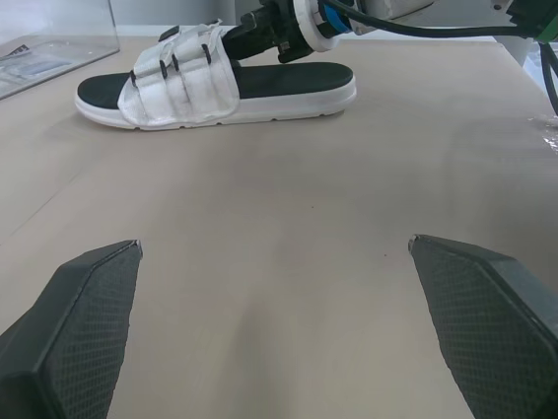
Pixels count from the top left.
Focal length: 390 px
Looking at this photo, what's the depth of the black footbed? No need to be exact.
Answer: Roughly 364 mm
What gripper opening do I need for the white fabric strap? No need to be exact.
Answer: Roughly 102 mm
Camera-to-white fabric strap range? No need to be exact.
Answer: Roughly 331 mm
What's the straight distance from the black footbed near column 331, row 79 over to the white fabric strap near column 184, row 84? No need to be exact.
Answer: Roughly 137 mm
